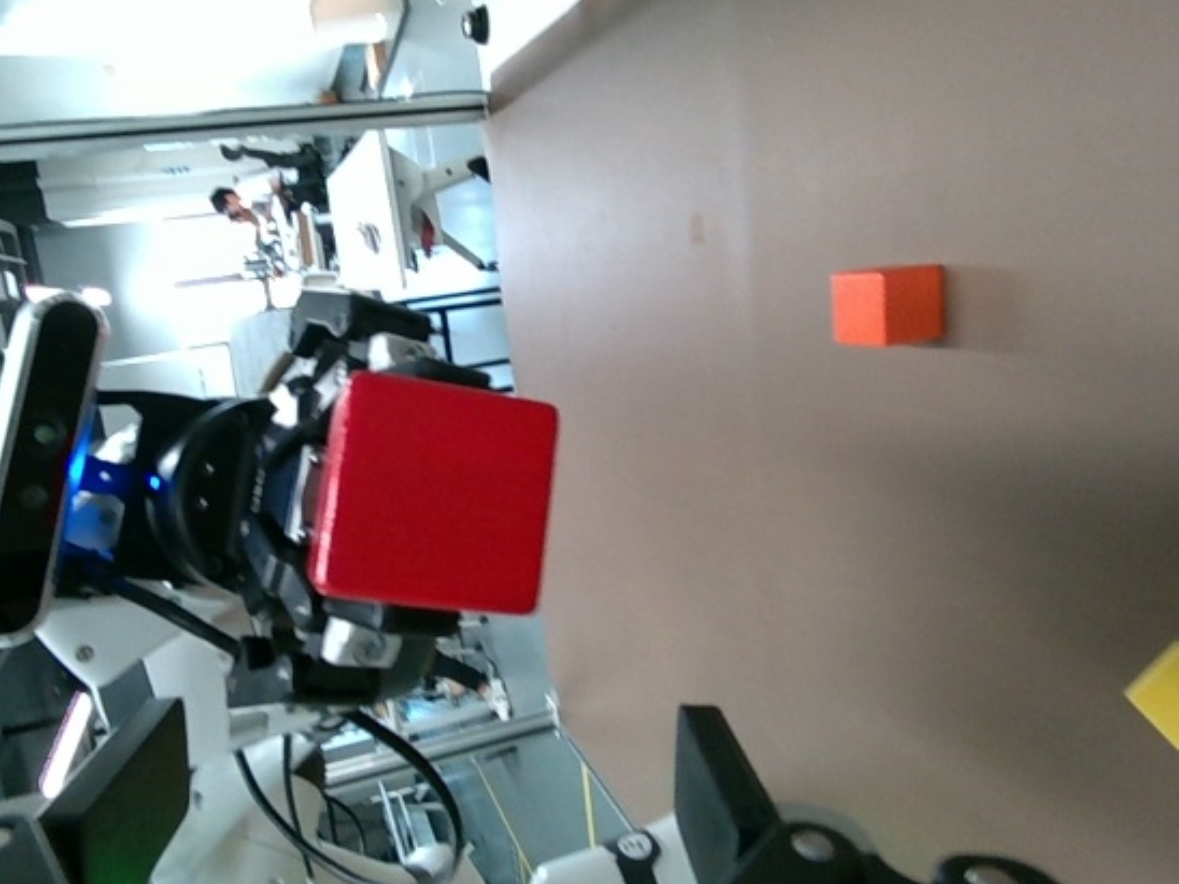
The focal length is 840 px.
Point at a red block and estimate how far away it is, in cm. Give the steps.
Location: (885, 304)
Edge pixels: (887, 266), (890, 344)
Apparent size = √((890 − 887)² + (344 − 266)²) = 78 px
True size ≈ 5.1 cm
Distance from the camera = focal length × true size / apparent size = 840 × 5.1 / 78 = 54.9 cm
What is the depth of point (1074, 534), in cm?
49.1
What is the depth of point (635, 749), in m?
1.253
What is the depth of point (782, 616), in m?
0.812
